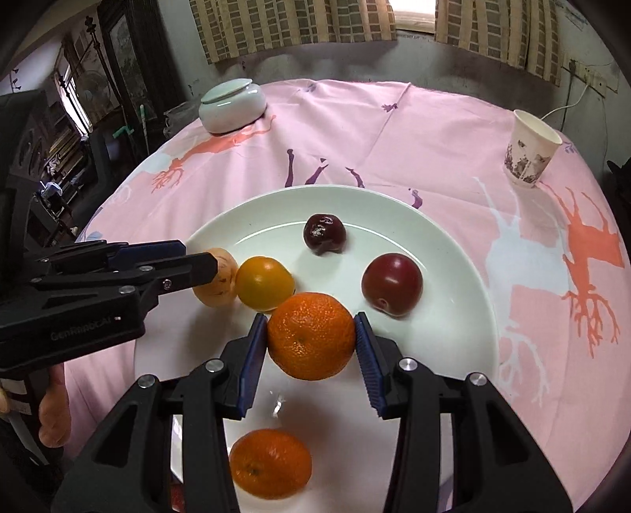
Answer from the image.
Operator: I'd like the distance from the camera to the surface at (x=115, y=309).
A: 0.9 inches B: 3.7 inches C: 2.3 inches D: 1.5 inches
Robot: C
Operator: whether the surface at (x=336, y=145) is farther from the viewer than the surface at (x=348, y=449)
A: Yes B: No
Robot: A
Operator: Would you say the surface at (x=191, y=392) is behind the surface at (x=147, y=221), depth-wise, from the camera's view?
A: Yes B: No
Robot: B
Operator: Is the camera more than 10 inches away from the surface at (x=443, y=225)?
A: Yes B: No
Robot: B
Operator: How far from the camera would you say the surface at (x=443, y=145) is?
A: 10.6 inches B: 36.6 inches C: 19.7 inches
Robot: A
